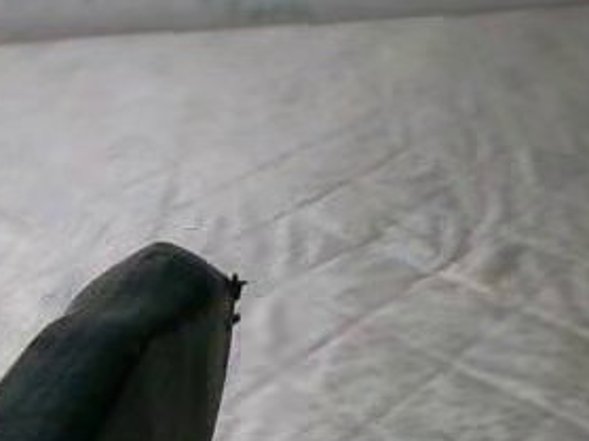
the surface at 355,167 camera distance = 39 inches
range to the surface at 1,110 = 49 inches
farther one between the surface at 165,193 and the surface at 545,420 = the surface at 165,193
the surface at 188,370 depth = 3 inches
